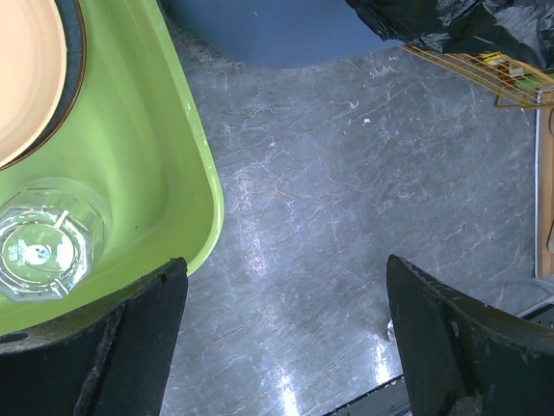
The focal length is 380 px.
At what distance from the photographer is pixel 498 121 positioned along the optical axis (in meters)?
0.506

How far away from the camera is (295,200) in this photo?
407 millimetres

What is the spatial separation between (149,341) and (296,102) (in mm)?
321

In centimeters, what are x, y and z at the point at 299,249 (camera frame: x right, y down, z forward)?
(2.5, 4.6, 41.9)

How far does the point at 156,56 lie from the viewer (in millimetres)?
272

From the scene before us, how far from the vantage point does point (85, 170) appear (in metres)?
0.324

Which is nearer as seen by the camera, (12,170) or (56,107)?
(56,107)

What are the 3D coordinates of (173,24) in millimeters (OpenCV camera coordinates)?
(-89, -159, 332)

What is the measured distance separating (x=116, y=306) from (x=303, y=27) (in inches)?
6.72

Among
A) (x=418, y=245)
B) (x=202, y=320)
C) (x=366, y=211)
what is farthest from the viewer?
(x=418, y=245)

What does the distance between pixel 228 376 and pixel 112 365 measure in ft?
1.171

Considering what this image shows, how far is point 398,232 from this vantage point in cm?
47.0

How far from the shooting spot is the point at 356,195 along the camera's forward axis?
0.436 m

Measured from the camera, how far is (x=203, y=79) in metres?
0.351

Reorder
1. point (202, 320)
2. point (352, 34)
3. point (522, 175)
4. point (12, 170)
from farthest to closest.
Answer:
1. point (522, 175)
2. point (202, 320)
3. point (12, 170)
4. point (352, 34)

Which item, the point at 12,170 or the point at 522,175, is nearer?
the point at 12,170

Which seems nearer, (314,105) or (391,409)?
(314,105)

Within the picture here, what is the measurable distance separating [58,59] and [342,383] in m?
0.456

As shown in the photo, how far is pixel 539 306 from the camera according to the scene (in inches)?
24.22

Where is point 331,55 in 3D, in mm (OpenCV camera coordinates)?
(36, -100, 248)

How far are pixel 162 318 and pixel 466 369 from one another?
88mm

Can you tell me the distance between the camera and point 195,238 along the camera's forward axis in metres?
0.308

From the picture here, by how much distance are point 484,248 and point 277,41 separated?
455 mm
